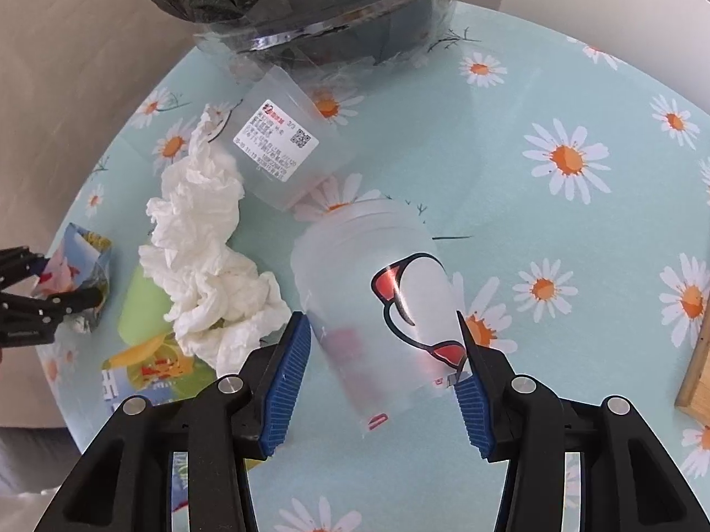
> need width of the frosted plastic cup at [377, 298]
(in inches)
Roughly 2.0 inches.
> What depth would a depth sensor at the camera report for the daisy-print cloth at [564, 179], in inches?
Roughly 7.6 inches.
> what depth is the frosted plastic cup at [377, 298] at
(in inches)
Roughly 4.2 inches.
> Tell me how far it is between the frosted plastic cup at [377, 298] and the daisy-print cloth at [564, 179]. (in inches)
Roughly 6.3 inches.
